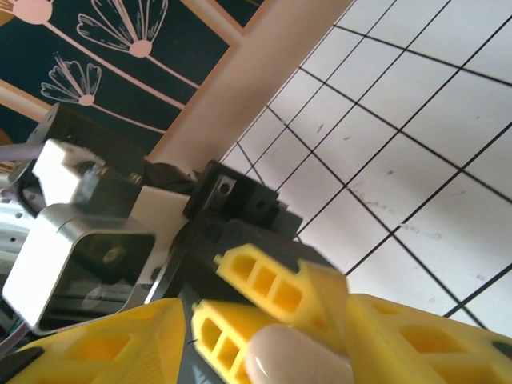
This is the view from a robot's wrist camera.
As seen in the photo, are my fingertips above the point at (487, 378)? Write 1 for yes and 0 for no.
1
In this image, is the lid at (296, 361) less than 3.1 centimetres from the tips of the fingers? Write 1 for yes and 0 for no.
1
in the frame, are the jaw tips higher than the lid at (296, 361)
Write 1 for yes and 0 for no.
1
